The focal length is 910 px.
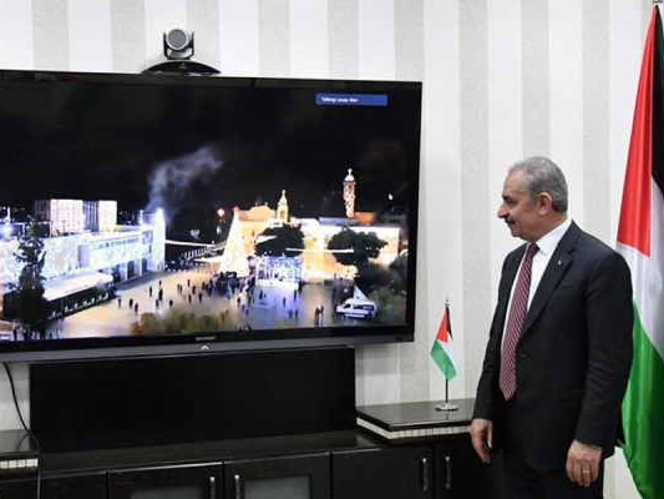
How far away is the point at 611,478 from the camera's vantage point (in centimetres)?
422

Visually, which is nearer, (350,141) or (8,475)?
(8,475)

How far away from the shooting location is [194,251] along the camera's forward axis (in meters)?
3.47

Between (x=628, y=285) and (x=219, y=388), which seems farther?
(x=219, y=388)

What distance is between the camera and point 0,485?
9.68 feet

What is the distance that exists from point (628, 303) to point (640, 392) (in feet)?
2.28

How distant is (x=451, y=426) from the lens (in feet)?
11.2

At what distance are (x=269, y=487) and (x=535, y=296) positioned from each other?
116 cm

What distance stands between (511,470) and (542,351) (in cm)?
45

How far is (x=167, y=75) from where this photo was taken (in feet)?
11.1

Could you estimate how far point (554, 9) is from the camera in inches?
162

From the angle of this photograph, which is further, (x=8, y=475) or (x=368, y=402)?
(x=368, y=402)

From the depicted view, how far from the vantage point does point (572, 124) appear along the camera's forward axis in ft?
13.6

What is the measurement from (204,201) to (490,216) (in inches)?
51.3

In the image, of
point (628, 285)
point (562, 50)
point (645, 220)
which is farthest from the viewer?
point (562, 50)

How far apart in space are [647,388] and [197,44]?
2.16m

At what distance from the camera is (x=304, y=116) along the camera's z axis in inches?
140

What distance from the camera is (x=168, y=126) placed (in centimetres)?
340

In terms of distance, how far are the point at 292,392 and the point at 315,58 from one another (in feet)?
4.47

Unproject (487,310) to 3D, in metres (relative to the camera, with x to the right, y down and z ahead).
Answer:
(0.69, 0.27, 4.03)

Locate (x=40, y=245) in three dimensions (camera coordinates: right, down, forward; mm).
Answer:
(-1043, -16, 3268)

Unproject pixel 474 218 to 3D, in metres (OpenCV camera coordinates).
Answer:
(0.62, -0.13, 4.00)

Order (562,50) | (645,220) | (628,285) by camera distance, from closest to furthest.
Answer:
(628,285)
(645,220)
(562,50)
